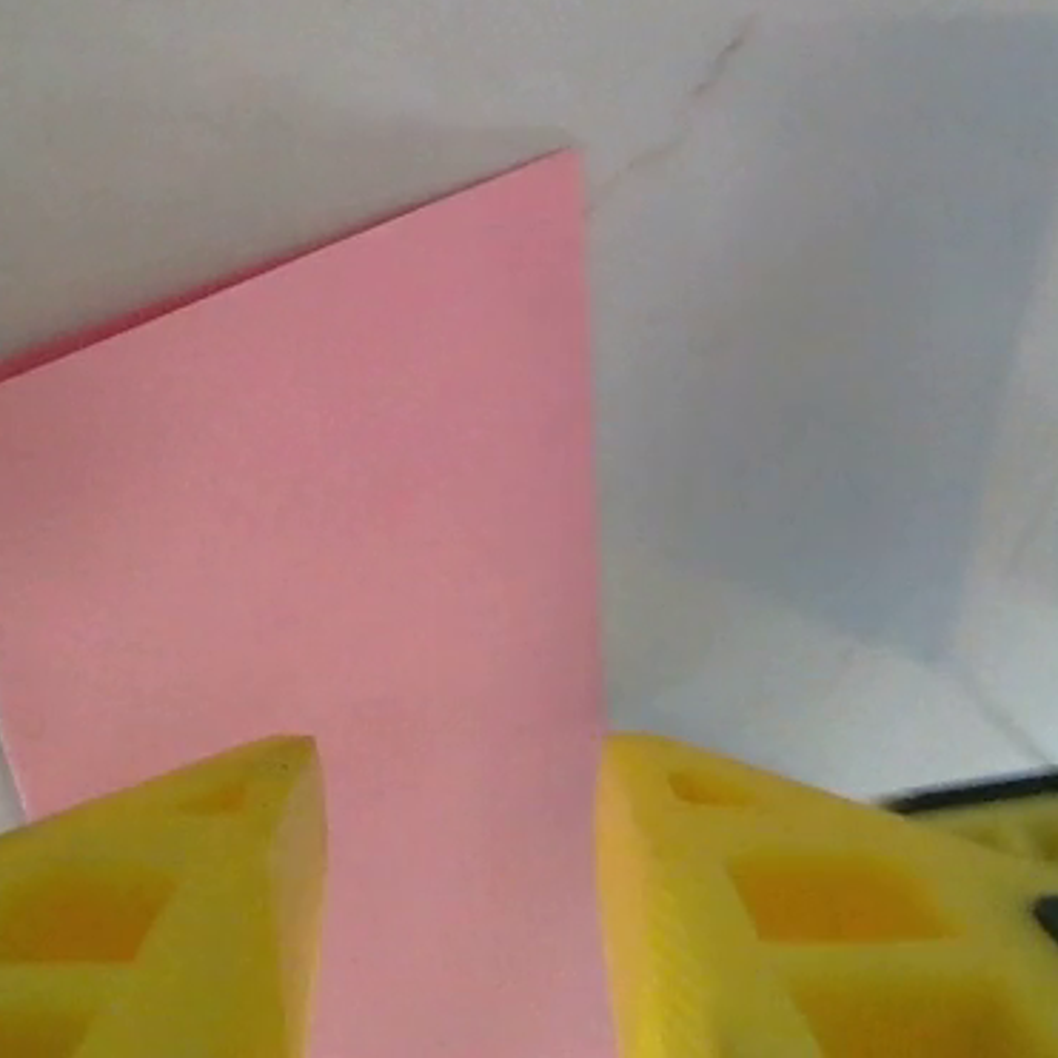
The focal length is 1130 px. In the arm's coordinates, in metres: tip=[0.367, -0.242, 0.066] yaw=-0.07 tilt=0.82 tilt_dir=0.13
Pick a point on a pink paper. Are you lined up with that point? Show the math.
Pink paper: pixel (286, 503)
Spot straight below the gripper: (148, 604)
Error right in the picture ~ 0.020 m
Error up in the picture ~ 0.005 m
Picture right, in the arm's axes = (cos(yaw), sin(yaw)) = (cos(-0.07), sin(-0.07)) = (0.998, -0.070)
Picture up, in the arm's axes = (-sin(yaw), cos(yaw)) = (0.070, 0.998)
Move = error right * picture right + error up * picture up = 0.020 * (0.998, -0.070) + 0.005 * (0.070, 0.998) = (0.020, 0.004) m
New position = tip + move = (0.367, -0.242) + (0.020, 0.004) = (0.387, -0.238) m
Distance to move = sqrt(0.020**2 + 0.004**2) = 0.02040 m
Lined up (within 0.02 m)? 0.02040 >= 0.02, so no
